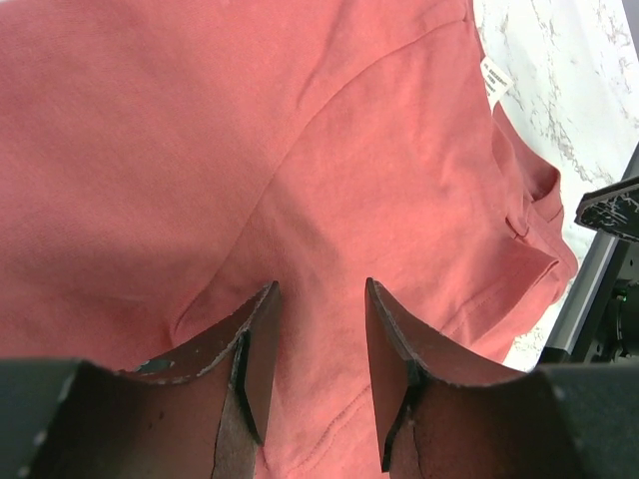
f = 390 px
Operator: What is the depth value of pixel (277, 81)?
Robot: The camera is 16.2 cm from pixel (277, 81).
Operator: what depth is pixel (535, 190) at
Robot: Roughly 28.0 cm from the viewpoint.
Operator: Estimate the camera's range to pixel (588, 122).
Robot: I'd say 33.8 cm.
Operator: the camera and pixel (197, 332) less than 18 cm apart? (Y/N)
Robot: Y
Operator: Depth to pixel (620, 380), please.
Robot: 3.2 cm, roughly.
